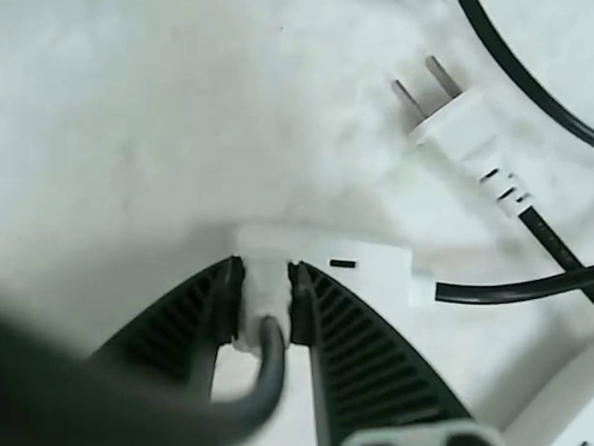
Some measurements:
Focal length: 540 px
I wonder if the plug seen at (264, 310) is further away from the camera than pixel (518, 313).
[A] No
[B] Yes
[A]
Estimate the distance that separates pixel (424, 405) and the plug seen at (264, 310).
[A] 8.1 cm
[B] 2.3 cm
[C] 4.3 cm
[C]
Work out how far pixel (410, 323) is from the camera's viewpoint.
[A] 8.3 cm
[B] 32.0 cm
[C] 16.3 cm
[C]
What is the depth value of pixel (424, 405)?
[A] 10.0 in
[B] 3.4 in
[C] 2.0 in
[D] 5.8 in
[B]
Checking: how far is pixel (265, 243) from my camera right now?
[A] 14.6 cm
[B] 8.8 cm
[A]
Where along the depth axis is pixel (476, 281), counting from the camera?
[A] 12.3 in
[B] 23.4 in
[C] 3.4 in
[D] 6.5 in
[D]
